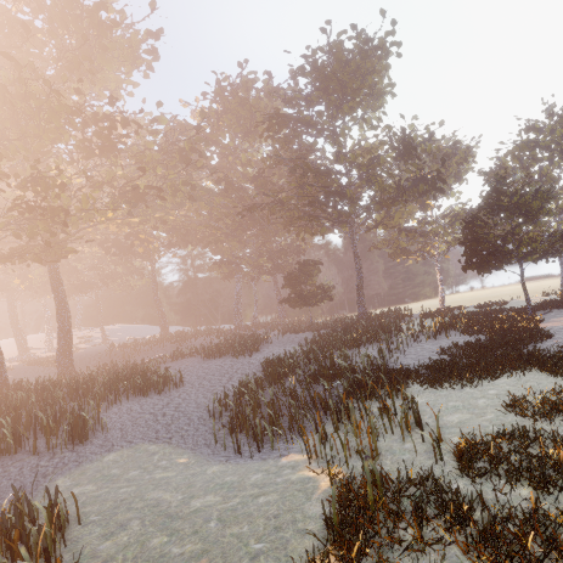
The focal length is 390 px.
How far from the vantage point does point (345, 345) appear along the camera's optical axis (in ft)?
91.4

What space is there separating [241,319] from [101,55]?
3500 cm

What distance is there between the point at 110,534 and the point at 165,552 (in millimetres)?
1988

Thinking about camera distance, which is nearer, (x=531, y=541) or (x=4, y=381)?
(x=531, y=541)

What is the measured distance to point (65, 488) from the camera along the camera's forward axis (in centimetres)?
1230

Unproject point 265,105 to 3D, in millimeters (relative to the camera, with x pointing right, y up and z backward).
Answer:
(-1906, 23679, -52927)

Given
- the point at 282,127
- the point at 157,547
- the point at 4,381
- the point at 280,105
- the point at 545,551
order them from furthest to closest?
the point at 280,105
the point at 282,127
the point at 4,381
the point at 157,547
the point at 545,551

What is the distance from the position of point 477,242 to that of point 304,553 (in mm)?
21937

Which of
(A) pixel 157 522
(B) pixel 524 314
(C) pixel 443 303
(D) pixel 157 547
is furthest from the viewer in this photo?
(C) pixel 443 303

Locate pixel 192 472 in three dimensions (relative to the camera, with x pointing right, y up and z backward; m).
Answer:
(-2.62, -5.76, -11.91)

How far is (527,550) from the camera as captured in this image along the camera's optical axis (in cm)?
510

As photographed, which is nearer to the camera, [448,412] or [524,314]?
[448,412]

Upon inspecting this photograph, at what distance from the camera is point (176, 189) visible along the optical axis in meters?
38.7

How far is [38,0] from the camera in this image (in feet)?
108

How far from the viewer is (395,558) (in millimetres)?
5843

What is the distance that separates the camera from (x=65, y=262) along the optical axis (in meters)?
53.9

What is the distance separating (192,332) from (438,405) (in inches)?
2022

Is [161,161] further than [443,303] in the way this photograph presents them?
No

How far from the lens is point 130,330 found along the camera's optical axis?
258ft

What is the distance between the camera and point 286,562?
6352 millimetres

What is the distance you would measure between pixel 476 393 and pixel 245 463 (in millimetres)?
7722

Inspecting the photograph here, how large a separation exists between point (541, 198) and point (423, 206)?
2360 cm

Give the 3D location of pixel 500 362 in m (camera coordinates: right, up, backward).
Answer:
(8.45, -3.14, -14.28)
